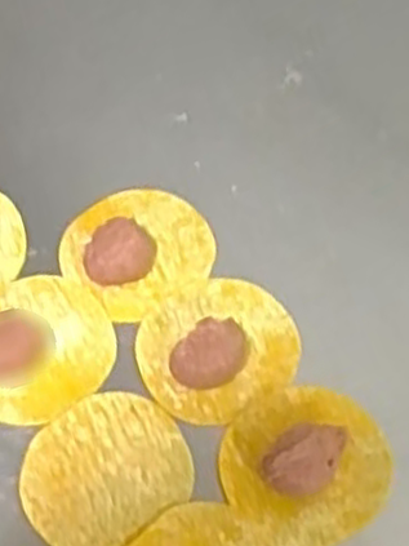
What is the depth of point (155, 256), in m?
0.513
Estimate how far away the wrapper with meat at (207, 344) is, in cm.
49.3
